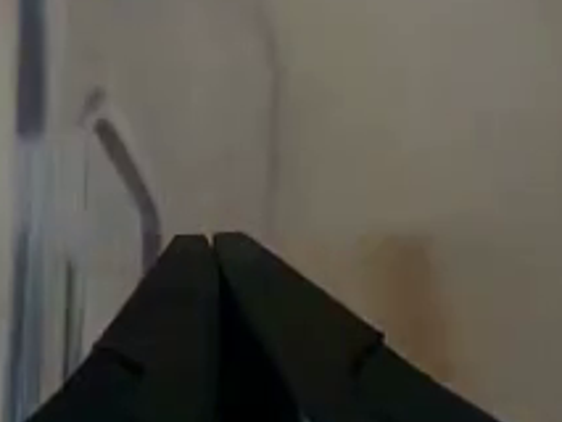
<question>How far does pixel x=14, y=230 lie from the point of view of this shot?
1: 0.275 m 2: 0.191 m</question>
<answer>2</answer>
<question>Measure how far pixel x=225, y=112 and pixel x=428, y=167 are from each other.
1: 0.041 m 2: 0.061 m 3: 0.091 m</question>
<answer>1</answer>
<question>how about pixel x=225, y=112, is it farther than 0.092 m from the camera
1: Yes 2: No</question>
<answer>1</answer>
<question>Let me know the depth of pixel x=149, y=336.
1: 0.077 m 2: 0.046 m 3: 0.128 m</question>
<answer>1</answer>
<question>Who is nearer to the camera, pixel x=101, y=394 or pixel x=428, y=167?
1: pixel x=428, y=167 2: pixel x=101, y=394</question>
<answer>2</answer>
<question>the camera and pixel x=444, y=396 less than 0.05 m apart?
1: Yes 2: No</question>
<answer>2</answer>
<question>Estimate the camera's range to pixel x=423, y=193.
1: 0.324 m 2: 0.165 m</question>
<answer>2</answer>
